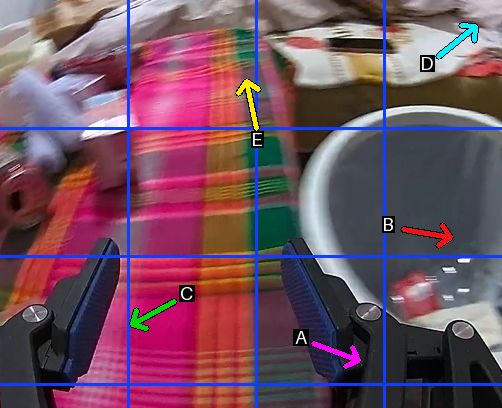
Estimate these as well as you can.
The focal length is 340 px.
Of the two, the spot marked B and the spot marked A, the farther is the spot marked B.
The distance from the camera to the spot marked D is 0.76 metres.
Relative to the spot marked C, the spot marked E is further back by 0.18 metres.
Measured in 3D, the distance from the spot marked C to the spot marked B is 0.31 metres.
